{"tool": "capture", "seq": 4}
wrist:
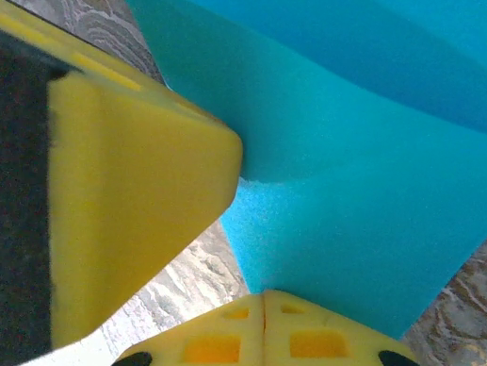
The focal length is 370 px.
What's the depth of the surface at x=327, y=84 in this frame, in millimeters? roughly 70 millimeters
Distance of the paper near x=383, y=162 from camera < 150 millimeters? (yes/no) yes
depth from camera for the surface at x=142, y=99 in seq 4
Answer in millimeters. roughly 46 millimeters
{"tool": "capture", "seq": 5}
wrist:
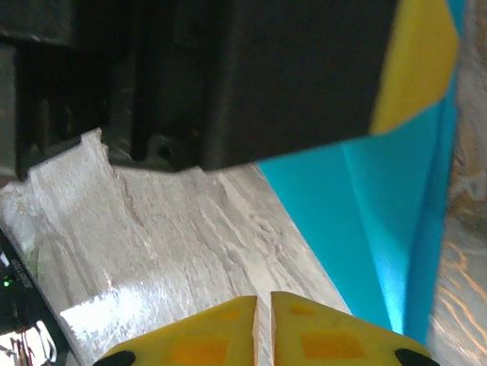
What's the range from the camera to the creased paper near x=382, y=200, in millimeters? roughly 127 millimeters
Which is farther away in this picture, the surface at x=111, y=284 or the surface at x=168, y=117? the surface at x=111, y=284
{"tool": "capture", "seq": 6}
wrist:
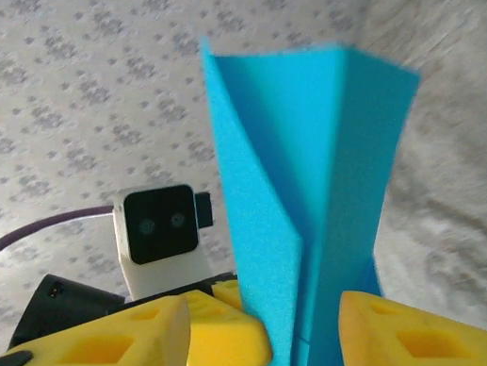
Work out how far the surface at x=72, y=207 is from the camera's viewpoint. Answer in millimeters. roughly 644 millimeters
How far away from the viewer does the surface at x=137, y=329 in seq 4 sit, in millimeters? roughly 130 millimeters
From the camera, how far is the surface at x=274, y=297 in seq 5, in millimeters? roughly 88 millimeters
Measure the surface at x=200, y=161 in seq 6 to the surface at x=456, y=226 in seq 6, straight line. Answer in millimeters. roughly 436 millimeters
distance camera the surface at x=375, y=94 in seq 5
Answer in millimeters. roughly 74 millimeters
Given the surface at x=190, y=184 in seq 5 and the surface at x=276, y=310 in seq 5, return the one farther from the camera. the surface at x=190, y=184 in seq 5
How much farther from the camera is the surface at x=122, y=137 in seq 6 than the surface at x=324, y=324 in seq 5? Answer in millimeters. 564 millimeters
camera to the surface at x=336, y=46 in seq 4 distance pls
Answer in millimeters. roughly 68 millimeters
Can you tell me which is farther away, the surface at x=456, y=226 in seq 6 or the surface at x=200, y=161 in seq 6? the surface at x=200, y=161 in seq 6
